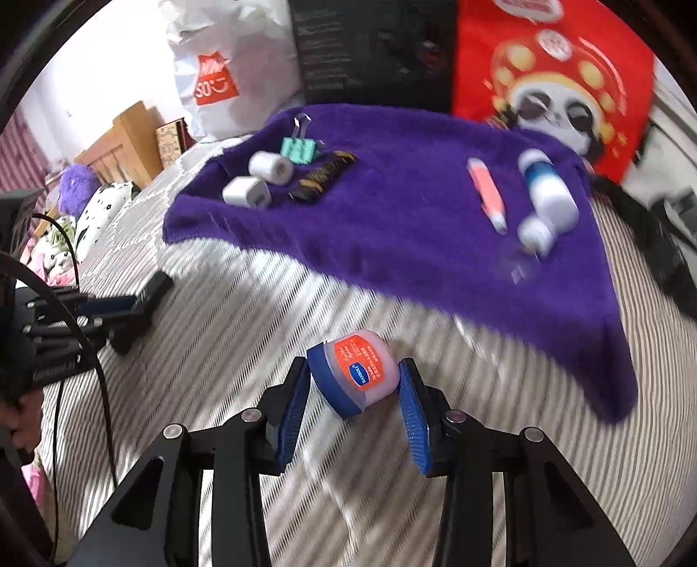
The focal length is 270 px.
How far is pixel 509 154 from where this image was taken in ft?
0.673

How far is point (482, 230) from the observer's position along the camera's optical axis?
171 mm

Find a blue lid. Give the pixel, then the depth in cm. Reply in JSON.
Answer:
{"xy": [332, 384], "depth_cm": 10.4}

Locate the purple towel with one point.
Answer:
(414,244)

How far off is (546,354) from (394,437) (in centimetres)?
9.5

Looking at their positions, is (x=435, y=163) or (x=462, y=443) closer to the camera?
(x=462, y=443)

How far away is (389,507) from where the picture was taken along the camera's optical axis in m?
0.094

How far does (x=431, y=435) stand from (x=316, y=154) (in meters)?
0.259

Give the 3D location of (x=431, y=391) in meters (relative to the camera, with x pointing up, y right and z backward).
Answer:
(-0.035, 0.029, -0.092)

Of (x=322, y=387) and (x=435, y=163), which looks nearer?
(x=322, y=387)

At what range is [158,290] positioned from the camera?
0.171 m

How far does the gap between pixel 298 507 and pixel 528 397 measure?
12.7 cm

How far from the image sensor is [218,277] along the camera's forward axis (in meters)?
0.180

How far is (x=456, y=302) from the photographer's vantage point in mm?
129

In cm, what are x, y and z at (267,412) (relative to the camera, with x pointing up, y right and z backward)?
(-3.8, -2.8, -7.9)

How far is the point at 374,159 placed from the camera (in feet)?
0.766

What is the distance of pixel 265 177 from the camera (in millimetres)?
213

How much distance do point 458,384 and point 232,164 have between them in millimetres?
263

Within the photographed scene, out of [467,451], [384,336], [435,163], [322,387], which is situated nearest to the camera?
[467,451]
